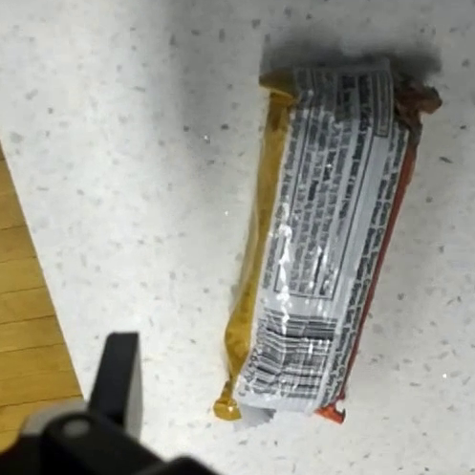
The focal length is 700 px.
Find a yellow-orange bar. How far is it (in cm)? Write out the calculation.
Position in the image: (320, 247)
Endpoints: (304, 412), (354, 59)
Size in pixels = sqrt((354 - 304)^2 + (412 - 59)^2) = 357 px
Physical size: about 11.2 cm
Depth = focal length * physical size / size in pixels = 700 * 11.2 / 357 = 22.0 cm
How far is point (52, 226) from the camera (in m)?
0.23
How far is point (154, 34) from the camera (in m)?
0.20
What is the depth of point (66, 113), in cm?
21.5
